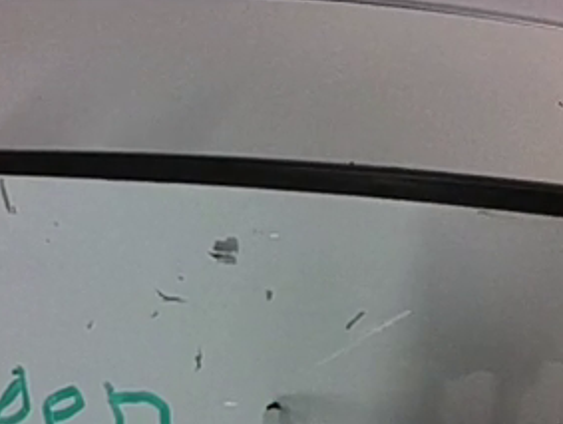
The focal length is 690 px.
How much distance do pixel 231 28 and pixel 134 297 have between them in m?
0.458

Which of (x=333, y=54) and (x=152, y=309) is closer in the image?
(x=152, y=309)

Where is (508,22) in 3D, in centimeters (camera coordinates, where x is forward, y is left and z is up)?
(51.8, -18.0, 15.5)

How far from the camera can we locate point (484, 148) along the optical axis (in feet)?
1.381

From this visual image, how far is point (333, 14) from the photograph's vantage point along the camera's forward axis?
0.564 metres

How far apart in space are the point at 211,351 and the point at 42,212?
0.051 m

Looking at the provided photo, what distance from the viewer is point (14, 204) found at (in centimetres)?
15.5

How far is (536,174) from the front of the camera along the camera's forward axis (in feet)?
1.308

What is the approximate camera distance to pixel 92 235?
15.0 centimetres

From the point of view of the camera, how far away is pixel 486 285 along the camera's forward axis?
0.126 meters

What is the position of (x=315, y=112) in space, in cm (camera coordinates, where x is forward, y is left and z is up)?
(47.2, -2.3, 6.9)

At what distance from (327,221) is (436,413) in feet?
0.151

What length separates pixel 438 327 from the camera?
5.15 inches

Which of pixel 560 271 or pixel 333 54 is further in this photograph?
pixel 333 54

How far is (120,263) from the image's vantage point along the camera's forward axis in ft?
0.492

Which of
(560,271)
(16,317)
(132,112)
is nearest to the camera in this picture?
(560,271)

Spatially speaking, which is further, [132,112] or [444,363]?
[132,112]

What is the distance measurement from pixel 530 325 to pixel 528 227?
1.9 cm

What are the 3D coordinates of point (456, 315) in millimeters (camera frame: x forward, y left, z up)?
(129, -34, -20)

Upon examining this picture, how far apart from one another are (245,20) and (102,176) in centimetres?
46.1

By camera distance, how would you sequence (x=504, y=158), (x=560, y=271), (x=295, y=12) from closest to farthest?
(x=560, y=271) → (x=504, y=158) → (x=295, y=12)

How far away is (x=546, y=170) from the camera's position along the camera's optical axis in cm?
39.8

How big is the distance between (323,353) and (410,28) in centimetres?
43.8
